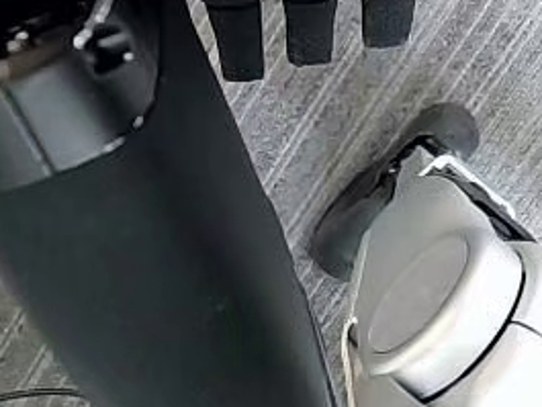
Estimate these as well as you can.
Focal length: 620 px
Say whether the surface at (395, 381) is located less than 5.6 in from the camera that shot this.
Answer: no
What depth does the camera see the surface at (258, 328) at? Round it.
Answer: roughly 3 in
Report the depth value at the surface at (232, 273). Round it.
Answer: roughly 3 in
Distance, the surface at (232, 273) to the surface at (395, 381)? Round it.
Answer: roughly 7 in
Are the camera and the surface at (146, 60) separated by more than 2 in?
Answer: yes
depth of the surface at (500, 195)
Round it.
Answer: roughly 22 in
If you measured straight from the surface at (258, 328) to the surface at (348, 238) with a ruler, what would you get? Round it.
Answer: roughly 20 in
